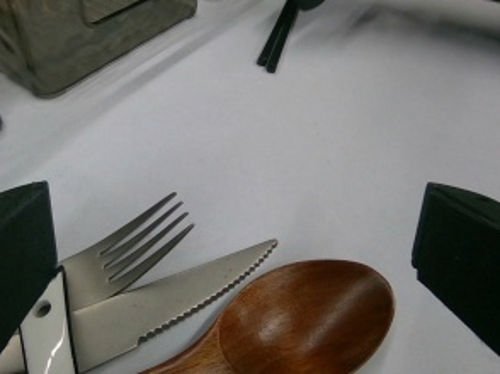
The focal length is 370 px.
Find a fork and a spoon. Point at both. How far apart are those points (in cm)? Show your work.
Fork: pixel (101, 274), depth ≈ 14.2 cm
Spoon: pixel (305, 323), depth ≈ 13.0 cm
Gap in the image plane ≈ 7.7 cm
Depth gap = 14.2 − 13.0 = 1.2 cm
Straight-line distance = √(gap in the image plane² + depth gap²) = √(7.7² + 1.2²) = 7.8 cm
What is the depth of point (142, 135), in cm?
19.7
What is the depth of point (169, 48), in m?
0.255
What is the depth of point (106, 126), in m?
0.198
